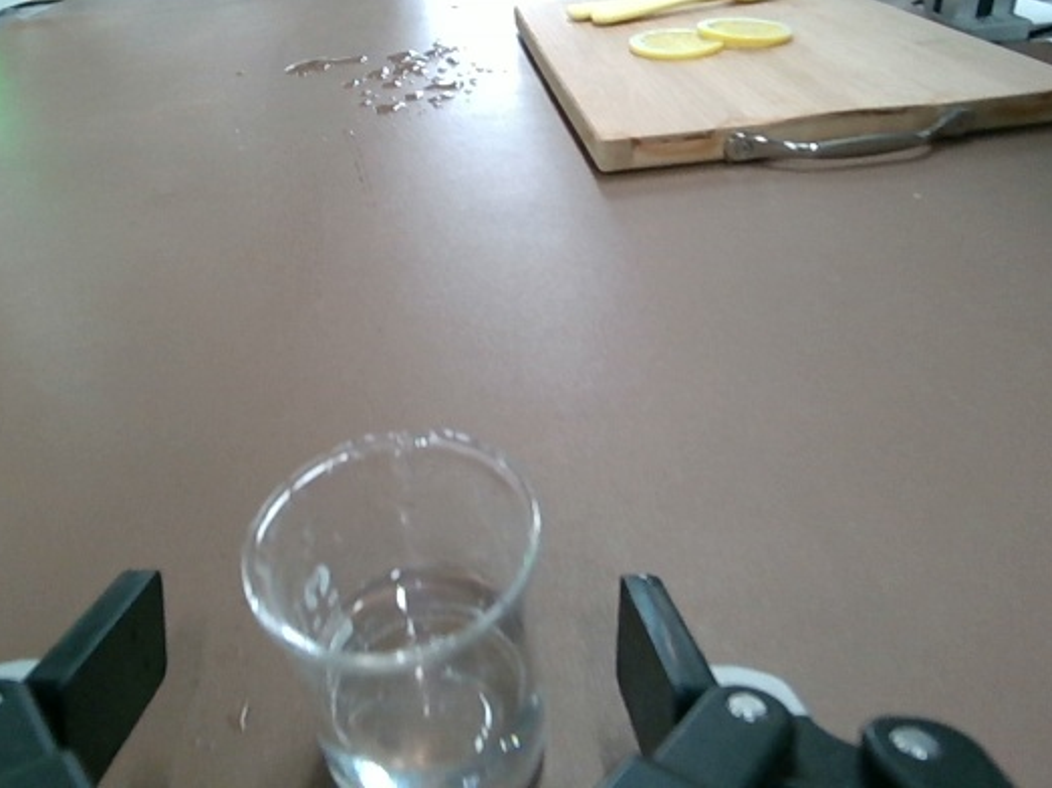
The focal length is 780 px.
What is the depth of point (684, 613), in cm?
17.2
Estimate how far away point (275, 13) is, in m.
0.826
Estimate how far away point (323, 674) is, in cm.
16.5
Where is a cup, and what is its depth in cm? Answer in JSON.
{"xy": [389, 561], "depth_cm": 19.3}
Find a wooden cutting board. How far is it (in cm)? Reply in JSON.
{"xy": [869, 67], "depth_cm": 42.0}
